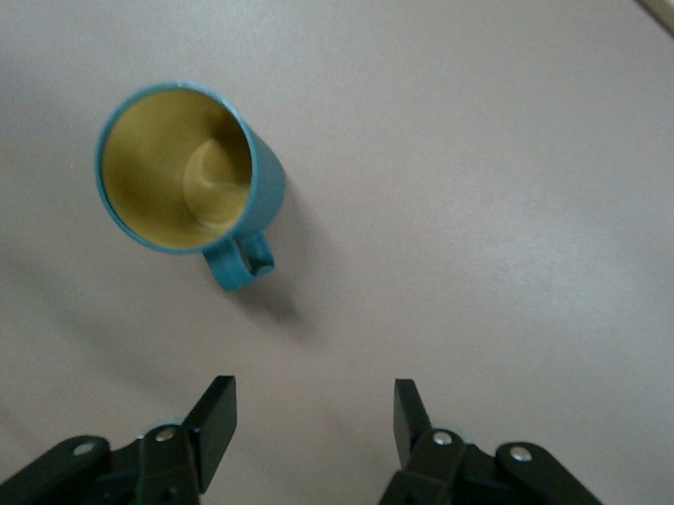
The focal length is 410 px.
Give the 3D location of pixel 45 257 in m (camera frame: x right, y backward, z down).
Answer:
(-0.219, -0.301, 0.000)

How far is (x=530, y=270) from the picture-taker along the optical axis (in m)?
0.288

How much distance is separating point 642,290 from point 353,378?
0.215m

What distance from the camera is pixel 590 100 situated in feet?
0.910

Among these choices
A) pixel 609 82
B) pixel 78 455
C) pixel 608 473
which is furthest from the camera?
pixel 608 473

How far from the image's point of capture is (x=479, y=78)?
0.916 ft

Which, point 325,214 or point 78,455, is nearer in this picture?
point 78,455

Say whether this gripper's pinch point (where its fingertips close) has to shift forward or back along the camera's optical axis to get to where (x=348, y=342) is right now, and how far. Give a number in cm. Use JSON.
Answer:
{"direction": "forward", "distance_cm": 13.3}

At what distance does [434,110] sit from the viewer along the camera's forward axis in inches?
11.11

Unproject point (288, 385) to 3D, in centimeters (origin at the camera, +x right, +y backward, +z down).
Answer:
(-3.9, -30.2, 9.5)

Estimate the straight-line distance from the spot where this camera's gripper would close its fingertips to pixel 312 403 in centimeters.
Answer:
14.6

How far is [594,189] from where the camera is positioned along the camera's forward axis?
0.925 feet

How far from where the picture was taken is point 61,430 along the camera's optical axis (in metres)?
0.312

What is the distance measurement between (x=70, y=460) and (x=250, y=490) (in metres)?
0.246

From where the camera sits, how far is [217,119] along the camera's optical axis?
0.255m

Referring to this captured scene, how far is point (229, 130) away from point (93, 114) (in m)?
0.103

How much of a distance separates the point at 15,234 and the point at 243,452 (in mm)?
237

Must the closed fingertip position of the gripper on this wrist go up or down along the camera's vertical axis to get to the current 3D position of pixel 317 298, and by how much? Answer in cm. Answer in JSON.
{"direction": "up", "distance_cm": 3.2}

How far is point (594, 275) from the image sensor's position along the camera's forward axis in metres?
0.287

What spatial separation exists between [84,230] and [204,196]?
3.75 inches

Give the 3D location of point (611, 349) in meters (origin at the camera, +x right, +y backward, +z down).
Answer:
(0.194, -0.290, 0.067)

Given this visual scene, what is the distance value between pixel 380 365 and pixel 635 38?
0.284 meters

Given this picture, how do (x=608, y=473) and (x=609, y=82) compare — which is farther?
(x=608, y=473)

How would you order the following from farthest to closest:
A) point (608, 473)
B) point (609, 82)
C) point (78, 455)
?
point (608, 473) > point (609, 82) > point (78, 455)

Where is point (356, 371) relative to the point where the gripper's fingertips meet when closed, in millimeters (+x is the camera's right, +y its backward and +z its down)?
(22, -135, 22)

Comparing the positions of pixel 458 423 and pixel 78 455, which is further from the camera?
pixel 458 423

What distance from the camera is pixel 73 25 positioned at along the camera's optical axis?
11.32 inches
